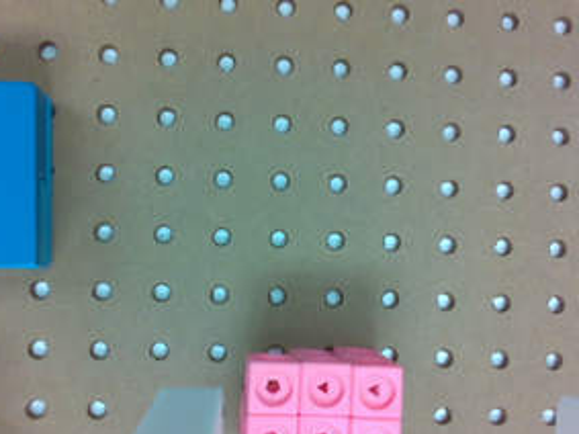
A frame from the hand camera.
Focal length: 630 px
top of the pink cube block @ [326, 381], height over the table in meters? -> 0.040
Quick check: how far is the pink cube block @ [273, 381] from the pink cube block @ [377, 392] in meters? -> 0.040
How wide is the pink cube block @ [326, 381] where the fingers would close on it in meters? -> 0.019
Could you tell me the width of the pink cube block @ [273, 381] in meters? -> 0.020
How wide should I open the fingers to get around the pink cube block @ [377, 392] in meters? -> 0.018
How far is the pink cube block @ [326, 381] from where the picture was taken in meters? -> 0.240
